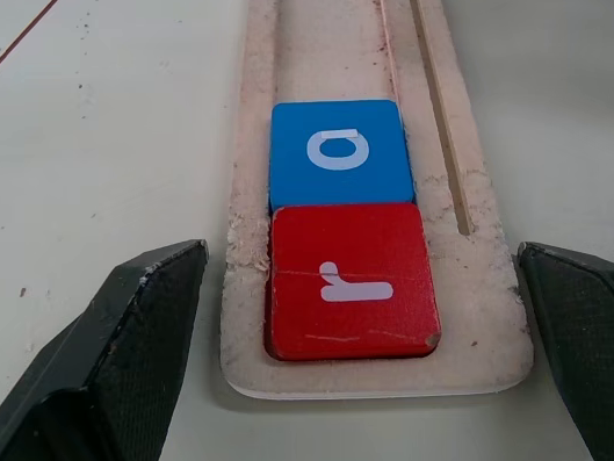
I want to know how far the spot at pixel [98, 260] is from the camera. In mm, please. Format: JSON Answer: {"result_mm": 107}
I want to know how far the spot at pixel [216, 165] is from the camera. In mm, please. Format: JSON Answer: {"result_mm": 118}
I want to know how far the spot at pixel [367, 302] is from the camera. In mm, please. Format: JSON Answer: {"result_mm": 89}
I want to know how far the spot at pixel [115, 458] is from the camera. In mm, please. Format: JSON Answer: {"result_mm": 64}
I want to know how far the spot at pixel [439, 311] is from the camera. In mm, please. Format: JSON Answer: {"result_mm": 92}
I want to know how far the spot at pixel [537, 432] is from the camera. In mm, please. Format: JSON Answer: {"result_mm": 86}
